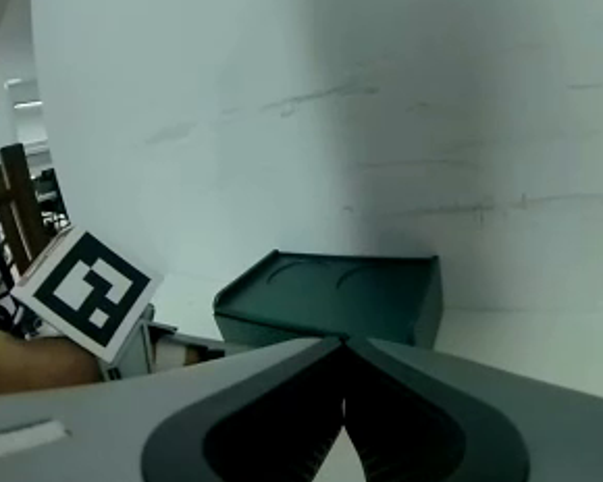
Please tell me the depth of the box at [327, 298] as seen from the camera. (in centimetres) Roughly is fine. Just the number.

35

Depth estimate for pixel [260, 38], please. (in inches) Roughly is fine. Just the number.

14

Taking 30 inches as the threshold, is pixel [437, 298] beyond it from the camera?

no

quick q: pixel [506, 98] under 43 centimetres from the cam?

yes

